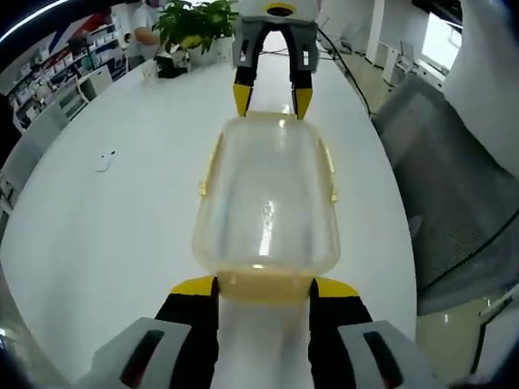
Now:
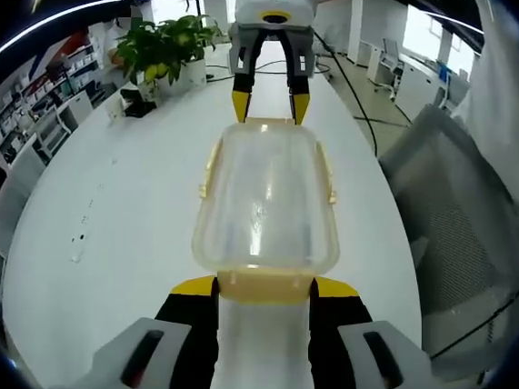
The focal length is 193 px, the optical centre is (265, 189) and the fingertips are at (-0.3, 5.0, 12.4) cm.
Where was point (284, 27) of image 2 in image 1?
[288, 21]
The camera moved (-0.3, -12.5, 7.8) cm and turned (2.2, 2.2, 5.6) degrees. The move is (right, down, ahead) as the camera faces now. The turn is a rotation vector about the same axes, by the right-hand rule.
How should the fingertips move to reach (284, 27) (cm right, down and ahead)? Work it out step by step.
Same point in image 1: (288, 21)
Lens distortion: too large to triangulate
Depth by eye ≈ 15.2 cm
Right of the camera ≈ 2.0 cm
Down from the camera ≈ -17.4 cm
Offset = (right, down, depth) - fingertips = (2.0, -17.4, 15.2) - (-0.3, 5.0, 12.4) = (2.3, -22.4, 2.8) cm
Between the fingers? no
